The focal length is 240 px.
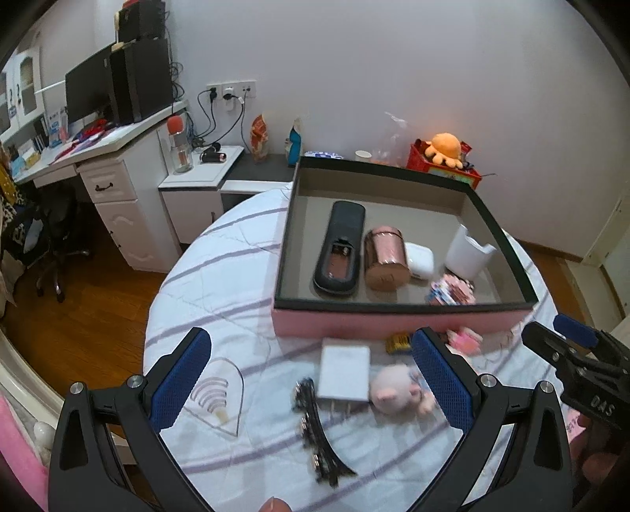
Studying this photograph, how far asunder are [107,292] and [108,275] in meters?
0.12

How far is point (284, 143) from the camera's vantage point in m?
1.10

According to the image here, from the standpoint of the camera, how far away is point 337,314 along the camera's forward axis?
0.586 feet

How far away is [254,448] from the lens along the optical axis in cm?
14.0

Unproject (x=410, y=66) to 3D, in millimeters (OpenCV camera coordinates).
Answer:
(450, -853, 749)

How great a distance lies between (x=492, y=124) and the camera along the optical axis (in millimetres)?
852

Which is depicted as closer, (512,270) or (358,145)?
(512,270)

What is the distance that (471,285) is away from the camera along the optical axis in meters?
0.23

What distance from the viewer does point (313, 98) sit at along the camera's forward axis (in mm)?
932

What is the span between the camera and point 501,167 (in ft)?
3.33

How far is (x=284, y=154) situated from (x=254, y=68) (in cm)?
47.6

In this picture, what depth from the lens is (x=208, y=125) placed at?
1032 mm

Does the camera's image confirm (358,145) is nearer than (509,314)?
No

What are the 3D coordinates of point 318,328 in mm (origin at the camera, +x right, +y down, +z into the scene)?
(8, 57, 195)

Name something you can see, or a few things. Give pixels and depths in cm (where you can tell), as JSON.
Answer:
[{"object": "black remote", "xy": [340, 247], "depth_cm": 26.4}, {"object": "white earbud case", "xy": [419, 259], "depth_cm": 25.0}, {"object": "white desk", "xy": [117, 157], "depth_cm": 60.1}, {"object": "white charger", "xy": [344, 372], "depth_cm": 17.1}, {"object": "clear heart coaster", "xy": [219, 392]}, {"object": "pink pig toy", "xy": [393, 394], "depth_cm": 14.6}]

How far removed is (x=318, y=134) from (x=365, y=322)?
3.578 feet

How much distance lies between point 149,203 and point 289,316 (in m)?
0.96
